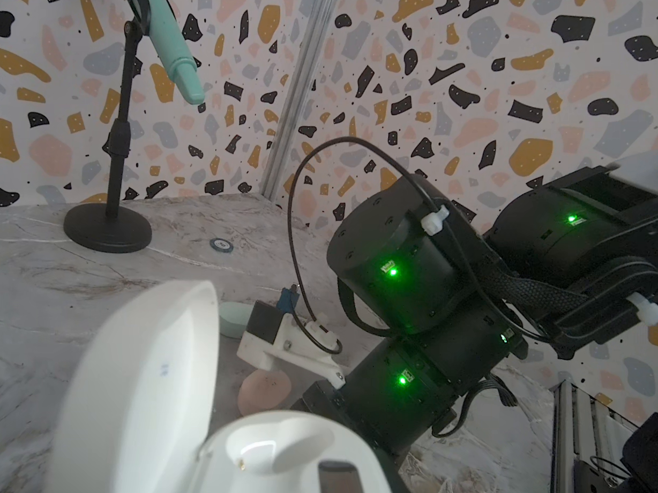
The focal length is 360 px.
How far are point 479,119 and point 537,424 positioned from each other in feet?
1.598

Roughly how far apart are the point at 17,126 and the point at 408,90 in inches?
26.24

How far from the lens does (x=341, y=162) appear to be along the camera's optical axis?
33.52 inches

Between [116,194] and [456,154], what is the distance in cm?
60.5

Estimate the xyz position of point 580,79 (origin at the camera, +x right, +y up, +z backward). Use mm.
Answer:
(392, 245, -641)

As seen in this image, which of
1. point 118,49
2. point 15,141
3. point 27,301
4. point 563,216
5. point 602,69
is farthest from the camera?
point 602,69

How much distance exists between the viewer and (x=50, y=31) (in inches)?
17.07

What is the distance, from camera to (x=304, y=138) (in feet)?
2.915

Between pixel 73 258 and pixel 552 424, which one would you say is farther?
pixel 552 424

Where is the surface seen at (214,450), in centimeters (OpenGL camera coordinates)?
(-2.5, -4.2, -7.4)

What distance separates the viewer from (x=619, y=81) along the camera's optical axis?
0.621 m

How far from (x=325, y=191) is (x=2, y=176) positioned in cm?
61.3

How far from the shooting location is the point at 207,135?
28.29 inches

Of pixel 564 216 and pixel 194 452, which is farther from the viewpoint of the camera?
pixel 564 216

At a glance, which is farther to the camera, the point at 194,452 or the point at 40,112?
the point at 40,112

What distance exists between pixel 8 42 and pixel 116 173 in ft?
0.585

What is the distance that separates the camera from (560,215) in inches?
8.80

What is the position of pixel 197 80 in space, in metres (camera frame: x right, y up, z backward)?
(-0.138, 0.160, -0.368)

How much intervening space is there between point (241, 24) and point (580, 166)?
625 millimetres

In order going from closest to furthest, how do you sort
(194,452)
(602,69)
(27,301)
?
(194,452) < (27,301) < (602,69)

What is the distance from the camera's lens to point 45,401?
0.262m

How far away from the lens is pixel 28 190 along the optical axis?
487 mm

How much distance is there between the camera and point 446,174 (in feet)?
2.459
